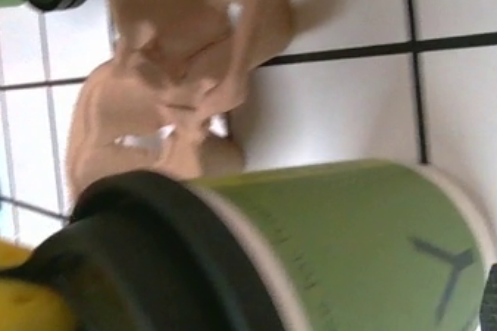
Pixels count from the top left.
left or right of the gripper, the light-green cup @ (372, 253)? Right, judging by the image.
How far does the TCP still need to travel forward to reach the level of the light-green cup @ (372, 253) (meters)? About 0.036 m along the axis.
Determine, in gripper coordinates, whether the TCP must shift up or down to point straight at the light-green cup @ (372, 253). The gripper should go down.
